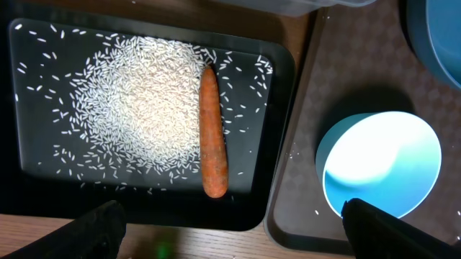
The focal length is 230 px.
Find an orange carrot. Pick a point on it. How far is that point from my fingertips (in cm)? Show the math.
Where the fingertips would meet: at (229, 212), depth ≈ 9.5 cm
Orange carrot: at (212, 133), depth ≈ 22.6 cm
Forward = object depth - fingertip depth = 22.6 - 9.5 = 13.1 cm
Right of the fingertips ≈ -1.8 cm
Down from the fingertips ≈ -3.0 cm
Straight-line distance = √(forward² + right² + down²) = √(13.1² + (-1.8)² + (-3.0)²) = 13.6 cm
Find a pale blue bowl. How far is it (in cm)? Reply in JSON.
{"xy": [381, 162], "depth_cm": 26.9}
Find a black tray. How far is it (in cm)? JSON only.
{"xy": [43, 179], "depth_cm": 24.7}
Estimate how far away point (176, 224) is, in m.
0.24
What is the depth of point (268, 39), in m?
0.23
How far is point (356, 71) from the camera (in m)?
0.24
